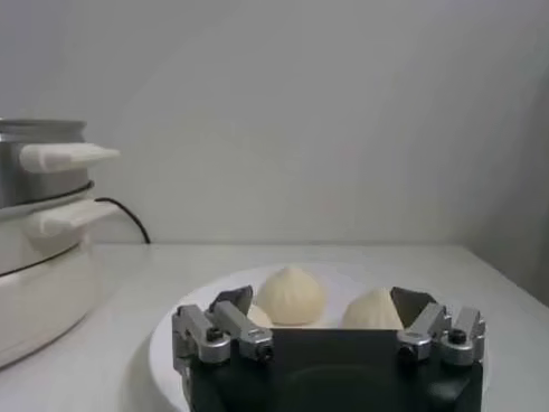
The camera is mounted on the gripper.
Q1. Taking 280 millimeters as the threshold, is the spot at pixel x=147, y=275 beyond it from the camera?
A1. yes

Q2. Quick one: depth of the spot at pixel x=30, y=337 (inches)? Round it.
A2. The camera is 14 inches from the spot at pixel x=30, y=337.

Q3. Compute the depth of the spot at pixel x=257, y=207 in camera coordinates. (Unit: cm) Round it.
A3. The depth is 69 centimeters.

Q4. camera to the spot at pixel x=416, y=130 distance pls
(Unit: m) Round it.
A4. The camera is 0.66 meters from the spot at pixel x=416, y=130.

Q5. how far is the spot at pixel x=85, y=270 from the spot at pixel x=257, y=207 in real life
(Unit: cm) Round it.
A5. It's about 33 centimeters.

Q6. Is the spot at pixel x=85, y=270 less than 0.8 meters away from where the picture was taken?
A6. yes

